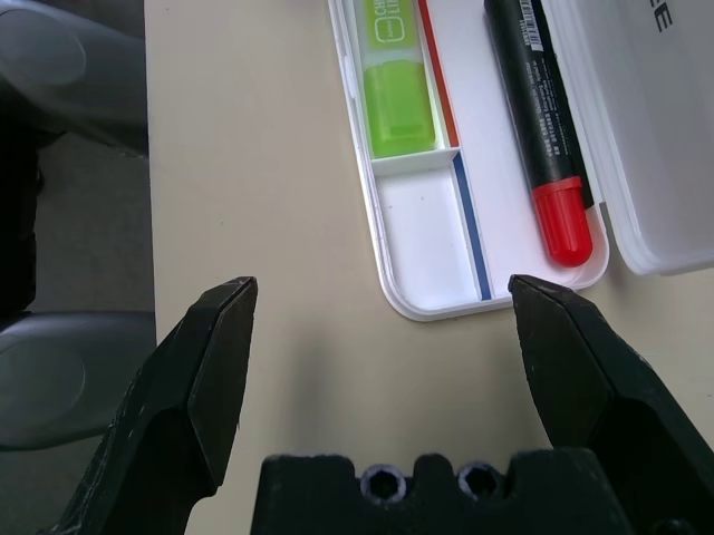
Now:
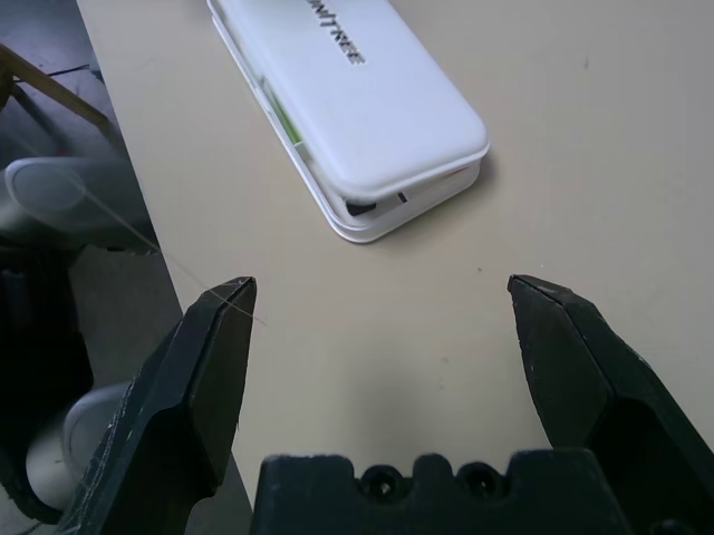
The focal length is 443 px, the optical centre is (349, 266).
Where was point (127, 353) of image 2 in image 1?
[91, 229]
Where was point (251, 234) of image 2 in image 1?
[277, 253]
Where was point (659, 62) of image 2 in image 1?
out of view
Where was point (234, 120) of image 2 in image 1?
[301, 84]
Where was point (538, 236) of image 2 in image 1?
hidden
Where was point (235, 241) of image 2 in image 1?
[255, 255]
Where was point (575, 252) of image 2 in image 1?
hidden
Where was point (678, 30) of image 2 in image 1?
out of view
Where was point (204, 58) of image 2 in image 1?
out of view
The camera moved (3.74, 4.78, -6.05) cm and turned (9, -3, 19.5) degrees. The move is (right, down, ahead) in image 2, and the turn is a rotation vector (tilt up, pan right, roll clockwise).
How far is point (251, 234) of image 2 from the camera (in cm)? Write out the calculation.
Match in image 1: (277, 253)
Lens distortion: small
Corrected for the turn = (277, 253) rotated by (-9, 3, -19.5) degrees = (311, 343)
Parallax in y = 343 - 234 = 109 px
Pixels from centre = 343 - 266 = 77 px
Depth = (focal length · move down - pixels from centre · move ahead) / parallax = (443 · 4.78 - 77 · (-6.05)) / 109 = (2117.54 - (-465.85)) / 109 = 2583.39 / 109 = 23.7 cm
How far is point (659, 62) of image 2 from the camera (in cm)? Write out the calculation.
Match in image 1: out of view, so can't triangulate
Estimated depth ≈ 23.7 cm
